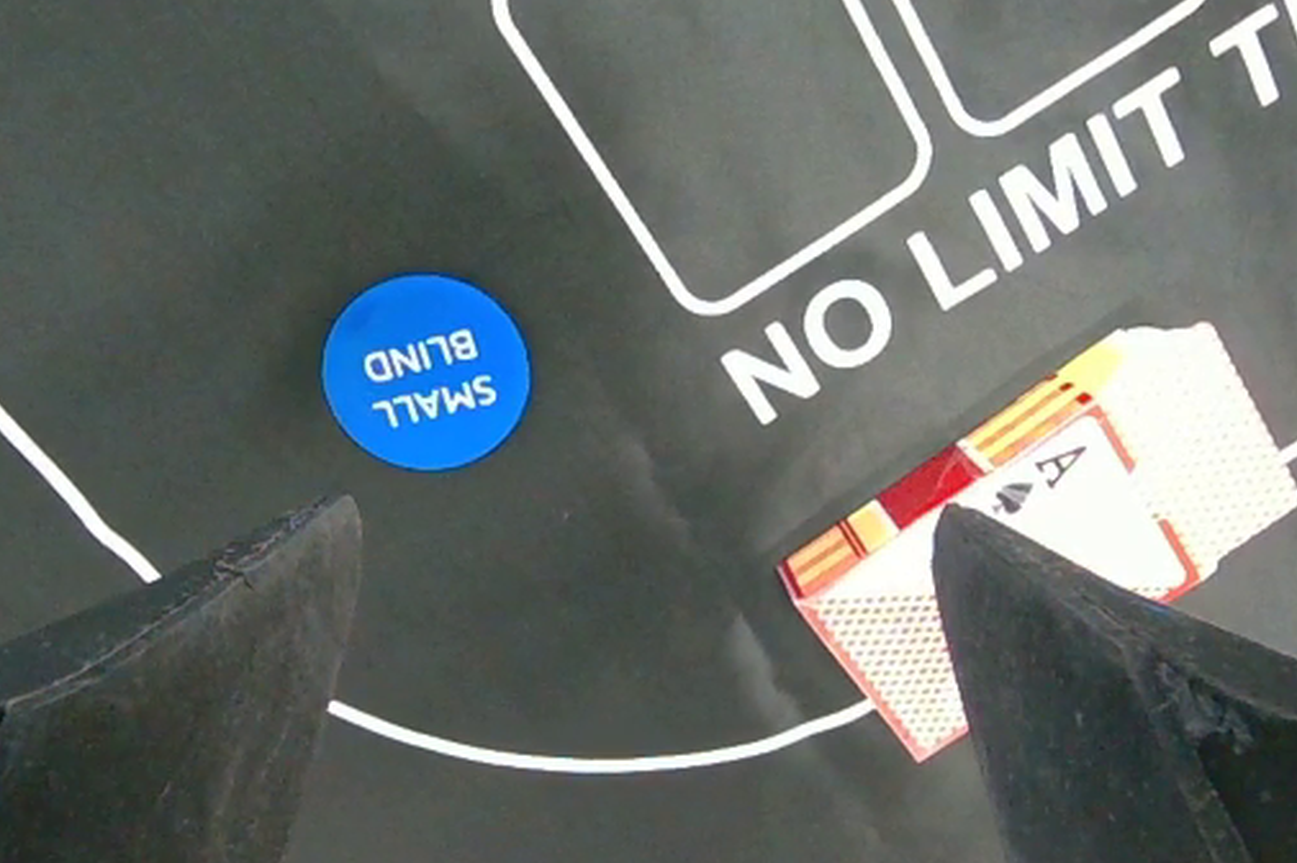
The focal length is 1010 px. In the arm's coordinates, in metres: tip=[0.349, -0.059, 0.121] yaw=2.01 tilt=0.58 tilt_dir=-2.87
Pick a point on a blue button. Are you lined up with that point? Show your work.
Blue button: at (427, 371)
Going straight down, the gripper lands at: (601, 349)
Gap right in the picture ≈ -0.042 m
Gap up in the picture ≈ -0.003 m
Picture right, in the arm's axes = (cos(yaw), sin(yaw)) = (cos(2.01), sin(2.01)) = (-0.425, 0.905)
Picture up, in the arm's axes = (-sin(yaw), cos(yaw)) = (-0.905, -0.425)
Move = gap right × picture right + gap up × picture up = -0.042 × (-0.425, 0.905) + (-0.003) × (-0.905, -0.425) = (0.021, -0.037) m
Target = tip + move = (0.349, -0.059) + (0.021, -0.037) = (0.370, -0.096) m
Distance to move = √(0.021² + (-0.037)²) = 0.043 m
Lined up (within 0.02 m)? 0.043 ≥ 0.02, so no
